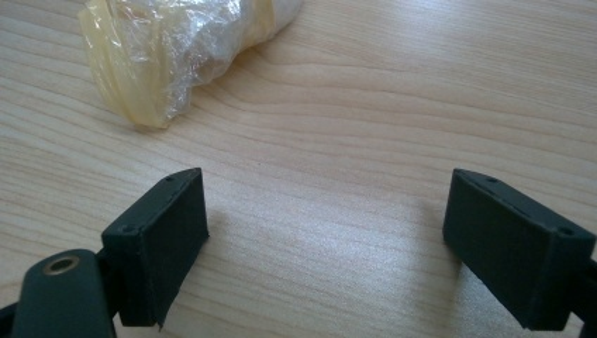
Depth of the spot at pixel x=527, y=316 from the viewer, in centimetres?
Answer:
roughly 6.2 cm
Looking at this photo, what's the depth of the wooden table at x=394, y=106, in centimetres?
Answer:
roughly 12.8 cm
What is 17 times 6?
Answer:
17 times 6 is 102.
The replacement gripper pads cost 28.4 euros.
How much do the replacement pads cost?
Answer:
28.4 euros
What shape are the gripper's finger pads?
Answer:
Rectangular blocks
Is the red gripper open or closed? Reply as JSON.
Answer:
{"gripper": "open", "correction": "the gripper is black, not red"}
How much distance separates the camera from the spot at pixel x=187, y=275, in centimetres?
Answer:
roughly 9.6 cm
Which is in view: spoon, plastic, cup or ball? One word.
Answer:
Plastic
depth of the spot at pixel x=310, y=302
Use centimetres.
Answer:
roughly 9.2 cm
